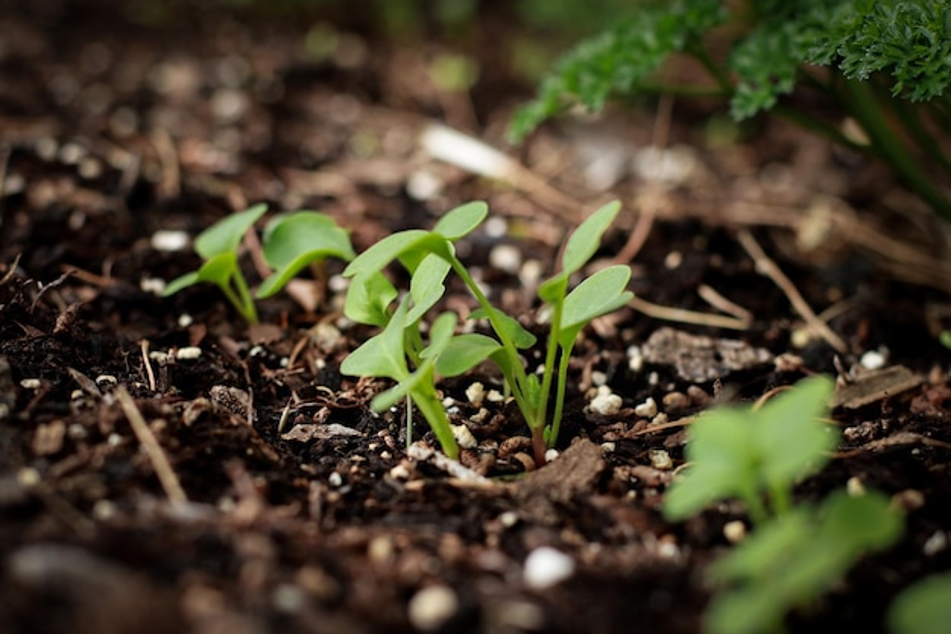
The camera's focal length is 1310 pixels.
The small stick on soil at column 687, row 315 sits 27.6 cm from the camera.
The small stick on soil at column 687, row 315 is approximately 0.3 cm in width.
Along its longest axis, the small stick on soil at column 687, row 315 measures 2.5 cm.
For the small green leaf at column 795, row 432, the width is 1.1 cm.
